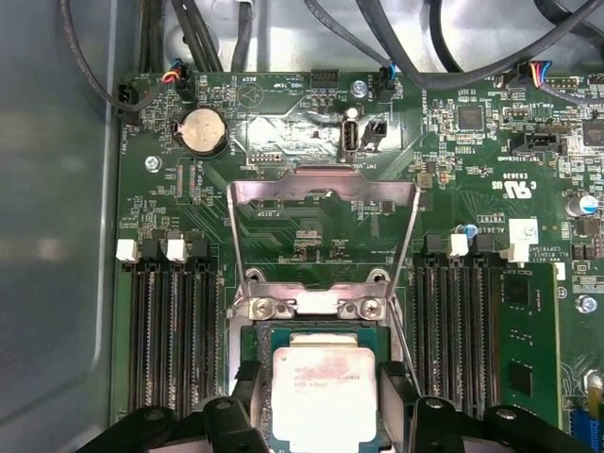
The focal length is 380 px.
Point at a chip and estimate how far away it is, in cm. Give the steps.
Pixel: (468, 113)
Opposite edges: (458, 117), (482, 117)
Size in pixels = 482 − 458 = 24 px
Real size ≈ 1.1 cm
Distance = focal length × real size ÷ size in pixels = 380 × 1.1 ÷ 24 = 17.4 cm
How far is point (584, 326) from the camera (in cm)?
16.5
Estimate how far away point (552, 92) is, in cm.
15.7
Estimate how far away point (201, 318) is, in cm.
16.3
